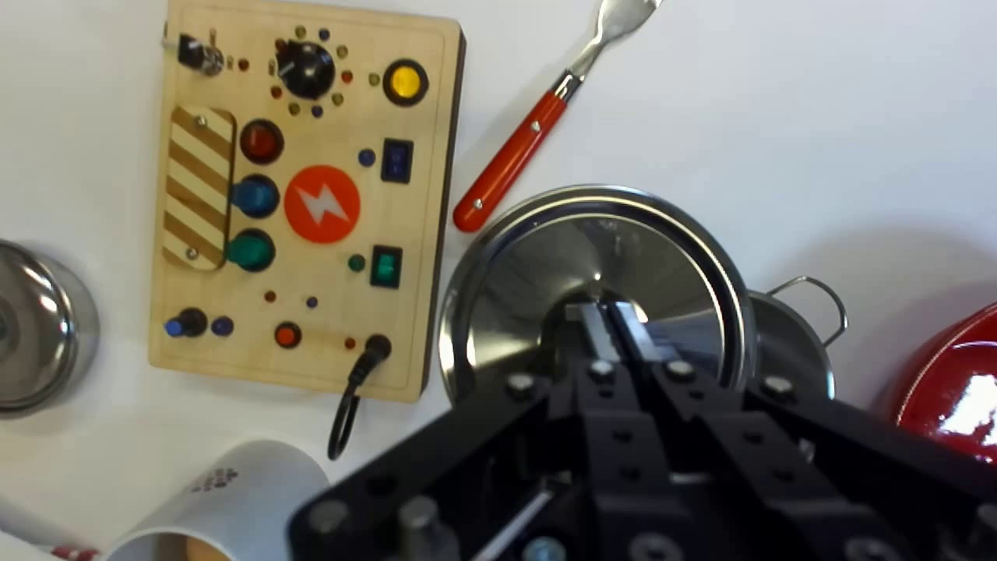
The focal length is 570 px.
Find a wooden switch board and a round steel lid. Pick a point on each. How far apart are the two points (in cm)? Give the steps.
Wooden switch board: at (327, 266), depth: about 30.6 cm
Round steel lid: at (604, 249), depth: about 19.2 cm
Difference in the image plane: about 12.7 cm
Depth difference = 30.6 - 19.2 = 11.4 cm
Total distance = sqrt(difference in the image plane^2 + depth difference^2) = sqrt(12.7^2 + 11.4^2) = 17.1 cm
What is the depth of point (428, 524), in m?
0.087
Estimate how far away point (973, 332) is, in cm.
26.4
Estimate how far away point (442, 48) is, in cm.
29.0
